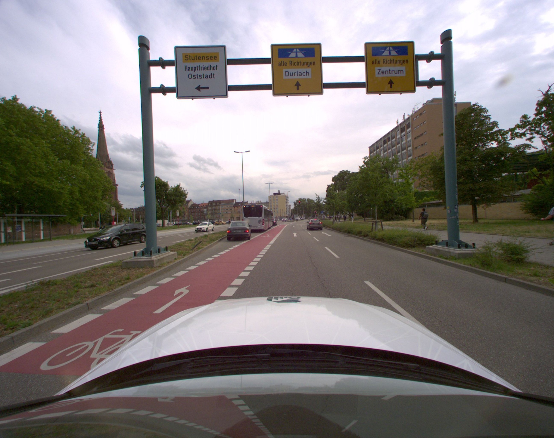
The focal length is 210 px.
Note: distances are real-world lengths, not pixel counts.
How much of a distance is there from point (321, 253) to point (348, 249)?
1.72 meters

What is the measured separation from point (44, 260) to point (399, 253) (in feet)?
56.0

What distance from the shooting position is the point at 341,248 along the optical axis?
10.4m

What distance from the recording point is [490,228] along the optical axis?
1433 centimetres

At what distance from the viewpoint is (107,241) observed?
47.0 feet

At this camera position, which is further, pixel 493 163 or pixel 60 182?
pixel 60 182

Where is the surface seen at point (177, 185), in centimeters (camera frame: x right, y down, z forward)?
(-2294, -704, 4592)

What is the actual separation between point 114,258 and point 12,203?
112 feet

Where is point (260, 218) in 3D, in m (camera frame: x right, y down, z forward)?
(-2.33, 0.02, 23.20)

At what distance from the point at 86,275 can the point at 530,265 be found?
1199cm

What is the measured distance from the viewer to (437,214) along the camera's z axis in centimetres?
3647

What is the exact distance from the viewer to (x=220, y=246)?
12062mm

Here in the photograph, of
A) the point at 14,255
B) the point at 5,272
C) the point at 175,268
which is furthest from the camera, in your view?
the point at 14,255

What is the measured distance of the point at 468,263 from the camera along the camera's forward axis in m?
6.04

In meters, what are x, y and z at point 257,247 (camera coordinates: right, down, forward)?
(-1.26, 1.58, 11.34)

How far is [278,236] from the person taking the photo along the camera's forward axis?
710 inches

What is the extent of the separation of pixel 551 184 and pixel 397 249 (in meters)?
20.9

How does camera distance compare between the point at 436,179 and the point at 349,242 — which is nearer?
the point at 349,242

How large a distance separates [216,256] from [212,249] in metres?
2.04

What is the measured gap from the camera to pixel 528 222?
17.0 m

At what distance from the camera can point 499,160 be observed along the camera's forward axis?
1844cm

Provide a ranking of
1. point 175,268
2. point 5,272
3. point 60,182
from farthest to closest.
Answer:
point 60,182 → point 5,272 → point 175,268

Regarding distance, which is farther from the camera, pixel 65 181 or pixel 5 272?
pixel 65 181
